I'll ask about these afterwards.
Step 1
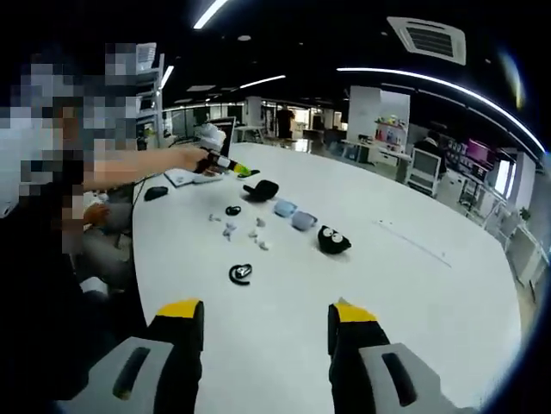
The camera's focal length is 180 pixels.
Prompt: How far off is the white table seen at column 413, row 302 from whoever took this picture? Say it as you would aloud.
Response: twenty-three centimetres

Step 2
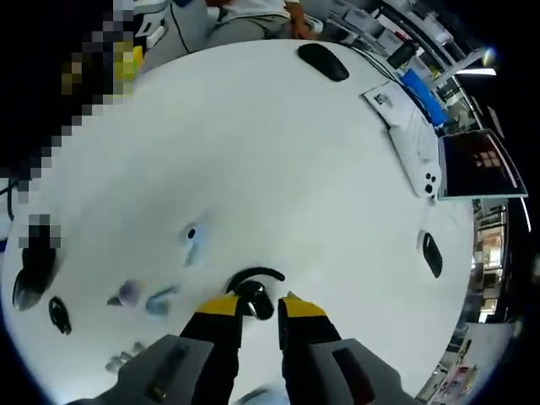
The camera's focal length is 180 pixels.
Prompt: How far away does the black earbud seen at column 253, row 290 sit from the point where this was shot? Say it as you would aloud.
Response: twelve centimetres

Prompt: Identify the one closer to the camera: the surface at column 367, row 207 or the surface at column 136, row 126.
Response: the surface at column 136, row 126

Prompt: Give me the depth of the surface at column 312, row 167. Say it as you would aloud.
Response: seventeen centimetres

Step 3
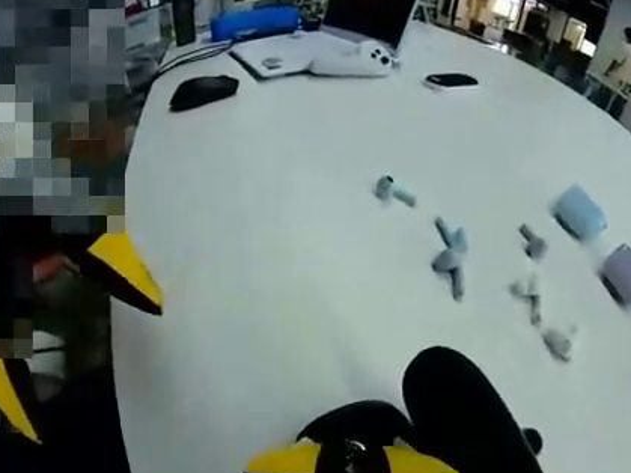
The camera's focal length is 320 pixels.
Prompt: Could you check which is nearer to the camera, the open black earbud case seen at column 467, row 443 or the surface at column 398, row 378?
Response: the open black earbud case seen at column 467, row 443

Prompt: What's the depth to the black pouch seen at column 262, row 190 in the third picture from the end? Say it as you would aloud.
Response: fifty-five centimetres

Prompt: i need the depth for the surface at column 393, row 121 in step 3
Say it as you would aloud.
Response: thirty-four centimetres

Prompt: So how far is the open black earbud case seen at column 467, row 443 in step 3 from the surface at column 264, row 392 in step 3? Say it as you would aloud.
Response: ten centimetres

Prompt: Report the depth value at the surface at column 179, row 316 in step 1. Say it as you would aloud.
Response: eight centimetres

